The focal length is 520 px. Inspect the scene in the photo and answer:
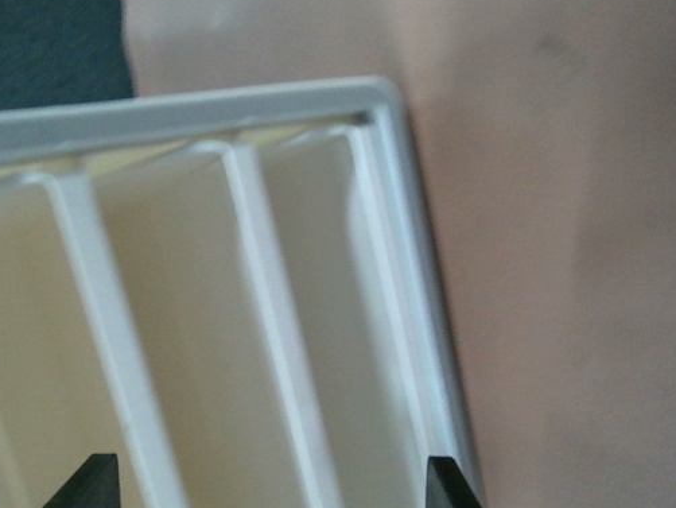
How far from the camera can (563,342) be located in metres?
0.22

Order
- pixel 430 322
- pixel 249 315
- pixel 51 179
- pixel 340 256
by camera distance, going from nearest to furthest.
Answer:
pixel 51 179, pixel 249 315, pixel 430 322, pixel 340 256

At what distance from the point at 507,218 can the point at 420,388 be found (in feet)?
0.31

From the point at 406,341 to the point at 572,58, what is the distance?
0.14 meters

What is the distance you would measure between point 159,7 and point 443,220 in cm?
37.0

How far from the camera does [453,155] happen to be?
0.799ft

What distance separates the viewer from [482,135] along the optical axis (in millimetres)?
228

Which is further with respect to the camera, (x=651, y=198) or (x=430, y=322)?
(x=430, y=322)

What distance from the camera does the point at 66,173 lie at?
0.575 ft

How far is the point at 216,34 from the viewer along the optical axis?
1.314 feet

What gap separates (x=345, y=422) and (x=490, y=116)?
0.649ft

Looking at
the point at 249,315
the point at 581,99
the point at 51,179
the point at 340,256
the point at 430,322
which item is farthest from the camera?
the point at 340,256

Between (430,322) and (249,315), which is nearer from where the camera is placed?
(249,315)

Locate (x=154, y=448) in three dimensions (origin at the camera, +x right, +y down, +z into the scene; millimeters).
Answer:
(-66, 69, 178)

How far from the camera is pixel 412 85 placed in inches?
10.02

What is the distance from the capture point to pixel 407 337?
0.850ft

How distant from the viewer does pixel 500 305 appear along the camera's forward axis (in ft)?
0.79

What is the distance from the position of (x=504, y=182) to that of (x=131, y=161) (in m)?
0.15

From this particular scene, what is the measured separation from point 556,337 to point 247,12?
285 millimetres

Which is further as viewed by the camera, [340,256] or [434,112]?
[340,256]

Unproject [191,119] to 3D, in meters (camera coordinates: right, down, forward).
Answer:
(-0.055, -0.050, 0.195)

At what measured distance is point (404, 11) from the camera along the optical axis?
0.817 feet

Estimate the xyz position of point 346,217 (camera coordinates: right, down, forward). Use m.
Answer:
(0.004, -0.018, 0.269)
